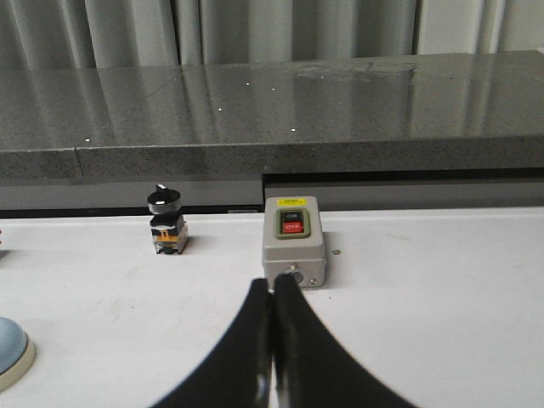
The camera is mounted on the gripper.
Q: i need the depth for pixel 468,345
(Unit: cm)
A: 33.0 centimeters.
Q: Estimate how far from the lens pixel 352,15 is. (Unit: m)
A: 0.991 meters.
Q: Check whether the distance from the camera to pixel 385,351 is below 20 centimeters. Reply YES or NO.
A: NO.
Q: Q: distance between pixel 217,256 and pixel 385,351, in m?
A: 0.204 meters.
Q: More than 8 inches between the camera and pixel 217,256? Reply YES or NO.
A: YES.
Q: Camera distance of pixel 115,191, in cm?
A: 54.3 centimeters.
